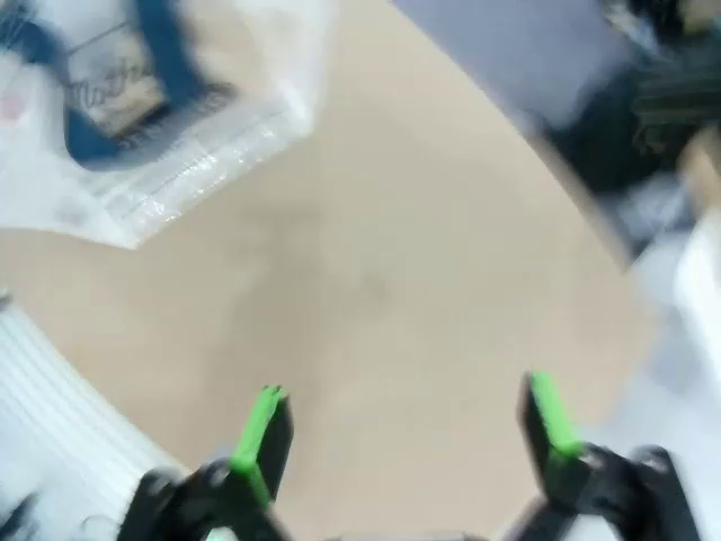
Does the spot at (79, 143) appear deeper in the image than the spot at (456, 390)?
no

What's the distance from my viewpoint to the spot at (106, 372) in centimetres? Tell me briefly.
39.3 centimetres or so.

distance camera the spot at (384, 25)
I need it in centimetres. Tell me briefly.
44.0 centimetres.

